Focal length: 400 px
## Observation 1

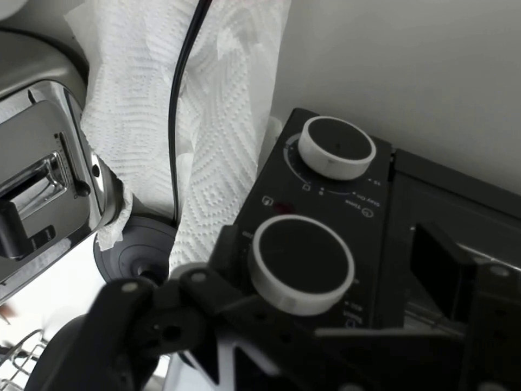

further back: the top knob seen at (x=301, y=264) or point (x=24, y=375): point (x=24, y=375)
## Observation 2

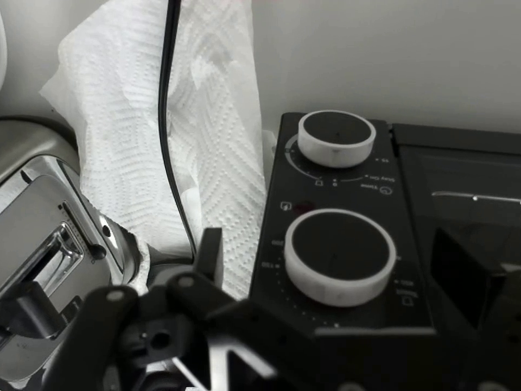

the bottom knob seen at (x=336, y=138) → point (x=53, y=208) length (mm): 207
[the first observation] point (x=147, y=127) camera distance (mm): 330
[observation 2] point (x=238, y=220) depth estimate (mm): 244
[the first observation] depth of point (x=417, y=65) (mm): 260
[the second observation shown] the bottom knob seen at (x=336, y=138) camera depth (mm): 213
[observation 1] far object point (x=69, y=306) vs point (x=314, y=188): point (x=69, y=306)
